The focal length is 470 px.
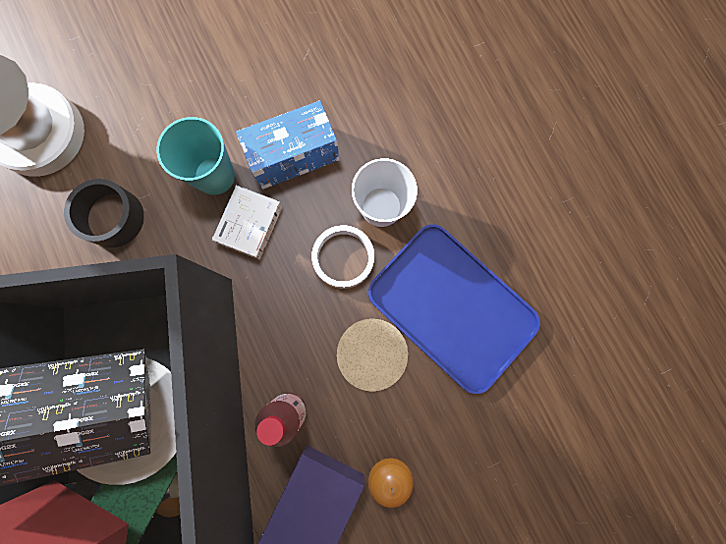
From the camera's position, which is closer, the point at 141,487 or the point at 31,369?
the point at 31,369

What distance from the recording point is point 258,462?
677mm

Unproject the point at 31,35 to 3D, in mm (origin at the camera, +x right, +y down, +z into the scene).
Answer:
(-534, -381, 760)

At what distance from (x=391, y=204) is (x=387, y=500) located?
0.416 m

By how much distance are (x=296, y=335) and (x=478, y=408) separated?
289 millimetres

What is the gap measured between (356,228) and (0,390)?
45.2 cm

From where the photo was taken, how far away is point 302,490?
2.028ft

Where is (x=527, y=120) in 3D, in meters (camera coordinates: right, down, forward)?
(0.264, -0.244, 0.751)

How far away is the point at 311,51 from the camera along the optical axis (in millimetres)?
762

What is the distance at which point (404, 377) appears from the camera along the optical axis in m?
0.694

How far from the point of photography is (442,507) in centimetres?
67.1

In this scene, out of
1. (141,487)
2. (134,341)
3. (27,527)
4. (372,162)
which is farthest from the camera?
(134,341)

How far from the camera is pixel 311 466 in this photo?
2.041 ft

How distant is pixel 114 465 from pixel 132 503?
1.84 inches

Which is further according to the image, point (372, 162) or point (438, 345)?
point (438, 345)

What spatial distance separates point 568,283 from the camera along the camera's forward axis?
0.716 meters

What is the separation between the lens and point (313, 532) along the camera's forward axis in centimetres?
61.1
